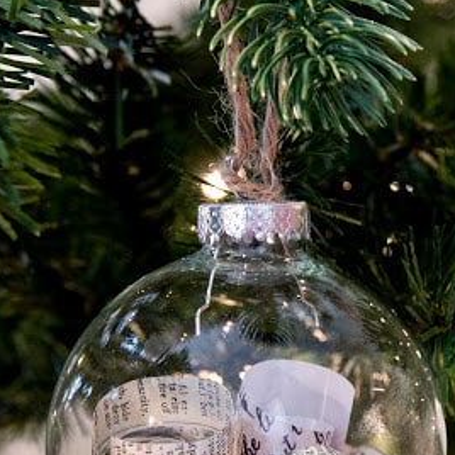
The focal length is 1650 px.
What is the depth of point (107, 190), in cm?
40.7
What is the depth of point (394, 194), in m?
0.393
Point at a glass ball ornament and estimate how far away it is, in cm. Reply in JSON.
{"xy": [247, 437], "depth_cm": 33.9}
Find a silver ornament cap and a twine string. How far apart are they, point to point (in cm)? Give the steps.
Silver ornament cap: at (252, 223), depth ≈ 33.6 cm
Twine string: at (247, 140), depth ≈ 34.1 cm
Offset across the image ≈ 1.8 cm
Depth offset = 34.1 - 33.6 = 0.5 cm
Total distance = √(offset across the image² + depth offset²) = √(1.8² + 0.5²) = 1.9 cm
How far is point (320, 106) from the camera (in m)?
0.323
